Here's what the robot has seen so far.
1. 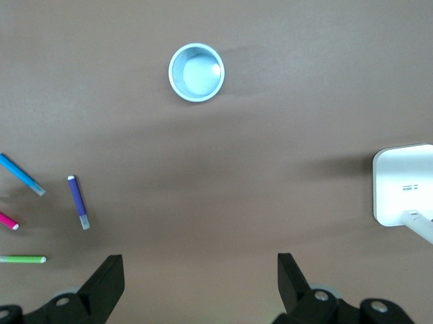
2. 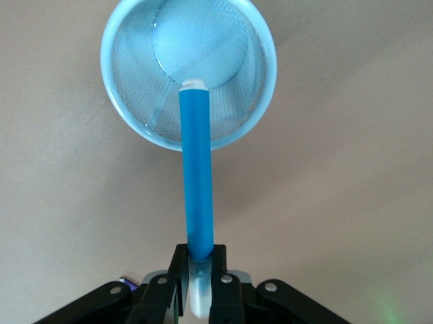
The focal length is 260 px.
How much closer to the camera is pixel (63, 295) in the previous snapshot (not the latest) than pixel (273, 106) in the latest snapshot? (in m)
0.138 meters
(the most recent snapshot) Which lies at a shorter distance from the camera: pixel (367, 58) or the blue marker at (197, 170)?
the blue marker at (197, 170)
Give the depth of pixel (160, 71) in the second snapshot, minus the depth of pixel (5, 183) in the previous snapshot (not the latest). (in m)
-0.391 meters
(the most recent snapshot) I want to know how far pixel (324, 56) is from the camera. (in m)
0.217 meters
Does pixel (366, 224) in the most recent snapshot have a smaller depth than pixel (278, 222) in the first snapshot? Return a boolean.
true
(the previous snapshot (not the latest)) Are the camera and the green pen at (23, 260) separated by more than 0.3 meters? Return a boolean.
true
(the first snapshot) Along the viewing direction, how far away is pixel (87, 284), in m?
0.116 meters
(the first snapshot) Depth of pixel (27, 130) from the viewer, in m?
0.571 meters
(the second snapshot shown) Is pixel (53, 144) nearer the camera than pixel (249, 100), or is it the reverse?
pixel (249, 100)
